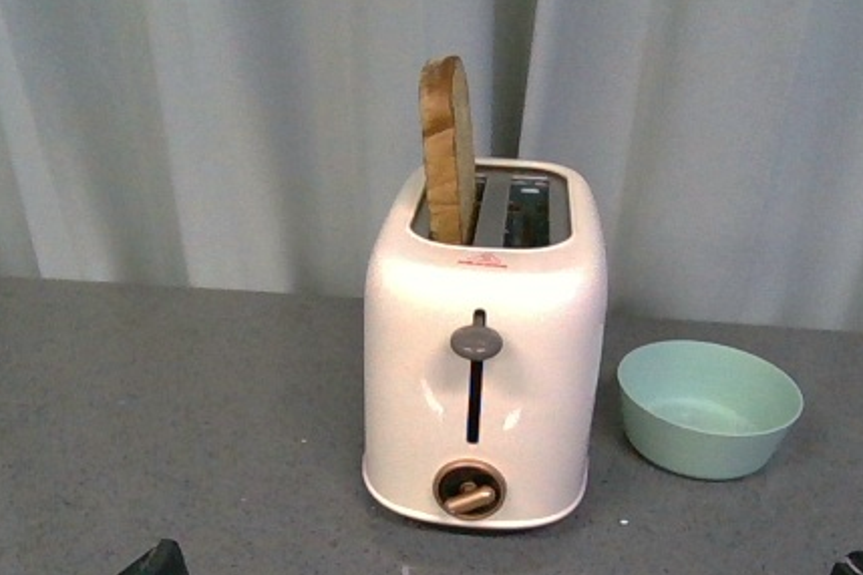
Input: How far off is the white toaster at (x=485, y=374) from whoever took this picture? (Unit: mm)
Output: 393 mm
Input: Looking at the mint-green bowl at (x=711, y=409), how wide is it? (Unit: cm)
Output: 11.5 cm
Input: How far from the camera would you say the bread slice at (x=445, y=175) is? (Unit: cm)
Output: 42.7 cm
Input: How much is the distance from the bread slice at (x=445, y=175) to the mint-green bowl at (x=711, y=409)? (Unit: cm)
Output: 28.0 cm
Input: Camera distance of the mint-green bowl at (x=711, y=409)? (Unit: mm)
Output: 583 mm
